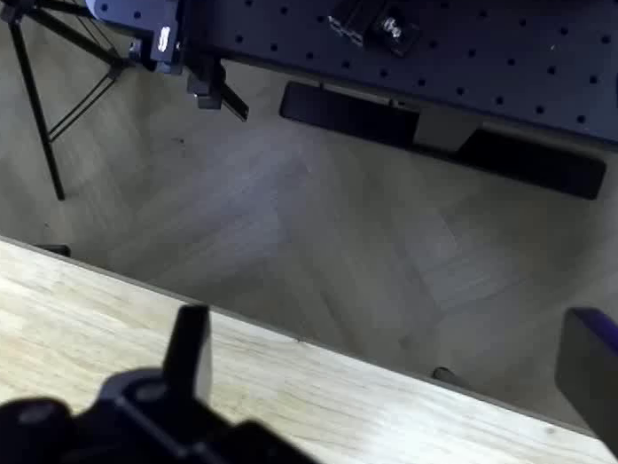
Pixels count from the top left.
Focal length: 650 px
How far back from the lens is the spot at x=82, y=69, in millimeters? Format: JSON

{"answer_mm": 1413}

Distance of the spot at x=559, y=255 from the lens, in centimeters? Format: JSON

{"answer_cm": 128.5}

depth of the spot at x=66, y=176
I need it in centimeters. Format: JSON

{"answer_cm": 141.3}

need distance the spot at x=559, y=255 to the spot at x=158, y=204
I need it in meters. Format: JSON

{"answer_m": 0.818}

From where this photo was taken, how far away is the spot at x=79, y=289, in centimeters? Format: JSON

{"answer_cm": 62.3}

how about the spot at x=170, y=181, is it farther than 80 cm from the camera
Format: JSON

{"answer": true}

